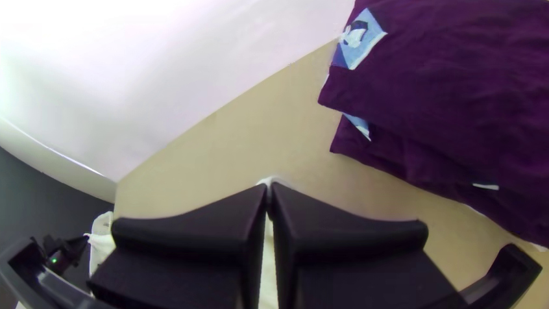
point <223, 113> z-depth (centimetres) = 46
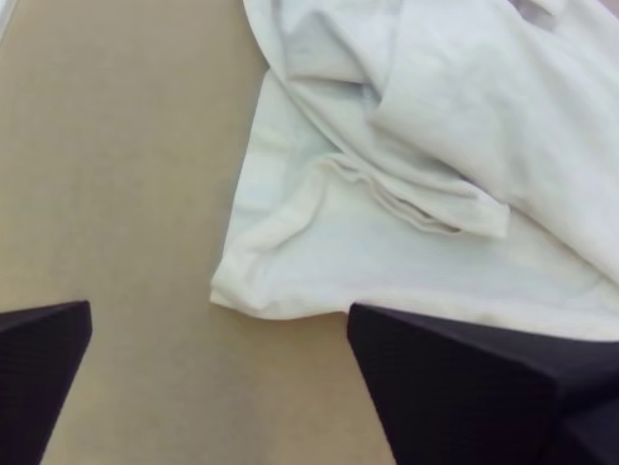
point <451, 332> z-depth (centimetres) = 8
